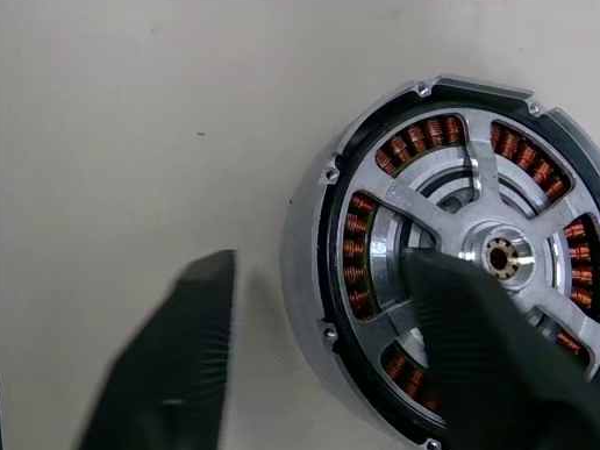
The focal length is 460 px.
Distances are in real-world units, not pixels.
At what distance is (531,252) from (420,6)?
0.299 feet

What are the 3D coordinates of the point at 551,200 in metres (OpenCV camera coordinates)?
(0.063, -0.006, 0.118)

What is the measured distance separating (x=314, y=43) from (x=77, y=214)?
0.084m

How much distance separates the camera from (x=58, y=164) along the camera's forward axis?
113 millimetres

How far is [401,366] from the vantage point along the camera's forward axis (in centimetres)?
10.3

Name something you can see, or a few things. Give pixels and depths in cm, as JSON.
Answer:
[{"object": "spoked rotor", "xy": [490, 257], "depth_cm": 10.9}]

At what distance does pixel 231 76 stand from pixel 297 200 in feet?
0.134

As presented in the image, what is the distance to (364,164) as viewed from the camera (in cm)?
10.7

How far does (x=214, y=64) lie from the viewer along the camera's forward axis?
12.9cm

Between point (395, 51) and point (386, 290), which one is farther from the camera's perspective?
point (395, 51)

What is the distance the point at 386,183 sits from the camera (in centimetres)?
10.7

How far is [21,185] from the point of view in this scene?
0.359 ft

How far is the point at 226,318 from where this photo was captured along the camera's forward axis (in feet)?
0.270

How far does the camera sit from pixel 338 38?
14.1cm

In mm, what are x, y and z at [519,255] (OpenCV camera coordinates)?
(51, 7, 110)

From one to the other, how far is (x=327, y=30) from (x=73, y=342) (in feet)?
0.371
